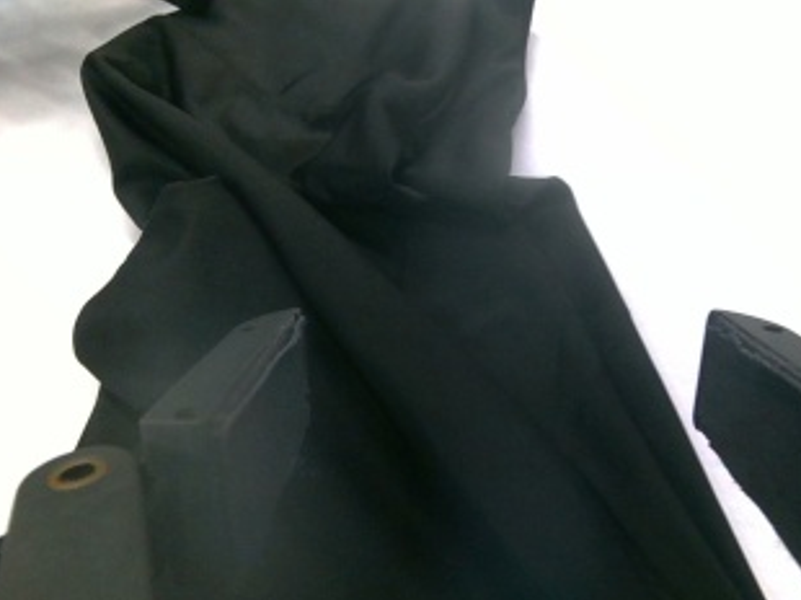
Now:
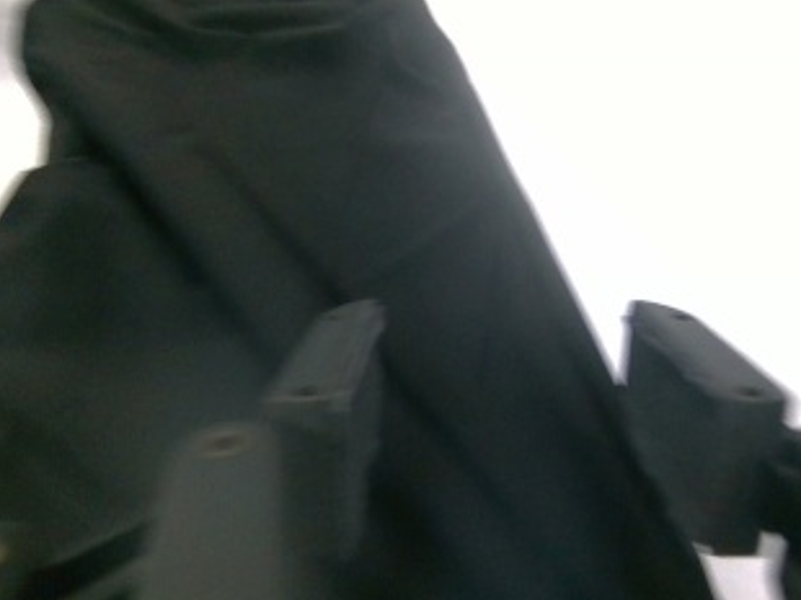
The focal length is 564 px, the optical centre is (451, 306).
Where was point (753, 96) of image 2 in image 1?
out of view
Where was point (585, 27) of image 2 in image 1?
[712, 104]
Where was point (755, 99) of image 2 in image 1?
out of view
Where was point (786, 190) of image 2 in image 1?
out of view
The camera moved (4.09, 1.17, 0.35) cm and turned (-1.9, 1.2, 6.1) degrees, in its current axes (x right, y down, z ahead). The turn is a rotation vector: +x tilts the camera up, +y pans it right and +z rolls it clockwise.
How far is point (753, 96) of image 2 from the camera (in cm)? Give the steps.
In image 1: out of view, so can't triangulate
Estimated depth ≈ 20.6 cm
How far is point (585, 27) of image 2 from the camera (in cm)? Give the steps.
In image 1: (712, 104)
Lens distortion: small
Without the rotation = (712, 104) rotated by (1.9, -1.2, -6.1) degrees = (677, 58)
Parallax in x = 677 - 585 = 92 px
Pixels from centre = 677 - 451 = 226 px
Depth = (focal length · move right - pixels from centre · move ahead) / parallax = (564 · 4.09 - 226 · 0.35) / 92 = (2306.76 - 79.1) / 92 = 2227.66 / 92 = 24.2 cm
